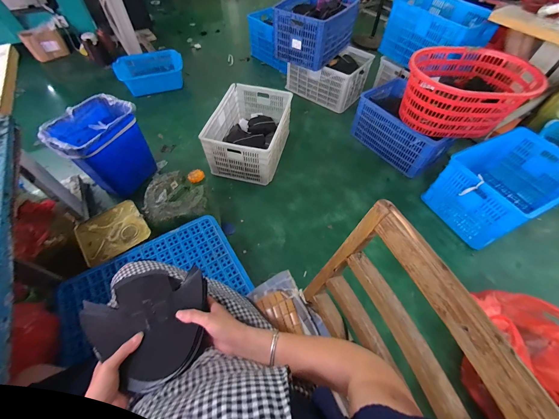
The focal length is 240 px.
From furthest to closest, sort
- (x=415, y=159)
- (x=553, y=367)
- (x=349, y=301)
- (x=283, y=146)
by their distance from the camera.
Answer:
(x=283, y=146)
(x=415, y=159)
(x=553, y=367)
(x=349, y=301)

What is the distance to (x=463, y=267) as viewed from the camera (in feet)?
4.22

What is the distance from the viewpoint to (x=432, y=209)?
4.885 feet

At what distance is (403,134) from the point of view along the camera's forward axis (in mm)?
1515

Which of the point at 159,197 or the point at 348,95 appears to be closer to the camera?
the point at 159,197

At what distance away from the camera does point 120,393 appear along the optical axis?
0.38 m

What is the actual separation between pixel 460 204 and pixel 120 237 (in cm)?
167.6

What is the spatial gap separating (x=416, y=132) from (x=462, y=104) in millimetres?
269

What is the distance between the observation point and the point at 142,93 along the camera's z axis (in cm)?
211.9

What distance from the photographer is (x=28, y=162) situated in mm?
1043

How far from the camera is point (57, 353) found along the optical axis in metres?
0.72

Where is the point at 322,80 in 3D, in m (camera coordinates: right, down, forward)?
(0.342, -1.038, 1.942)

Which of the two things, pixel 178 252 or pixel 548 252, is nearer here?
pixel 178 252

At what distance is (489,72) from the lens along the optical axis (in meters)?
1.44

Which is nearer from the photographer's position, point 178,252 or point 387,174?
point 178,252

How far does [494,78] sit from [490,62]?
0.09m

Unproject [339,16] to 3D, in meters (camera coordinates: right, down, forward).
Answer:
(0.410, -1.317, 1.644)

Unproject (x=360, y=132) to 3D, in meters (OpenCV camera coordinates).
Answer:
(0.595, -0.570, 1.779)

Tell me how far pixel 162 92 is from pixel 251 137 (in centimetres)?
122.3

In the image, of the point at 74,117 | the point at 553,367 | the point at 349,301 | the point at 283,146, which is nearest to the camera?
the point at 349,301

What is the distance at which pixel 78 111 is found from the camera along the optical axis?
126.7 centimetres

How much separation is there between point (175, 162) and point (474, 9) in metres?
2.50

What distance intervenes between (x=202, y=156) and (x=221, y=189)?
1.127ft
